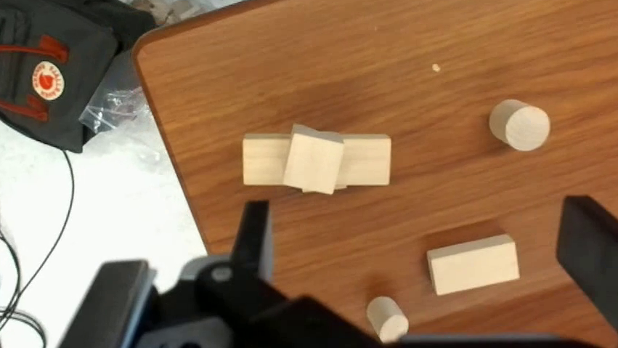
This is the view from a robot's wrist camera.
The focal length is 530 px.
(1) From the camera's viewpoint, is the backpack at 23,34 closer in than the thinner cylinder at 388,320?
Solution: No.
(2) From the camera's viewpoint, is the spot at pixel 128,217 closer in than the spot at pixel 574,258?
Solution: No.
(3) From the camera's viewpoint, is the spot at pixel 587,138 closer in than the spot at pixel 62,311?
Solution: Yes.
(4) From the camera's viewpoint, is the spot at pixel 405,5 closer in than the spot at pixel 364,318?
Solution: Yes.
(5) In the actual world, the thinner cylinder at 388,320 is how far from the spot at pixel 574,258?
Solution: About 25.2 cm.
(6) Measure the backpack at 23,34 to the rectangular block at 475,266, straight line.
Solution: About 82.1 cm.
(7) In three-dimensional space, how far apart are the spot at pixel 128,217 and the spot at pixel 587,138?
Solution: About 97.9 cm.
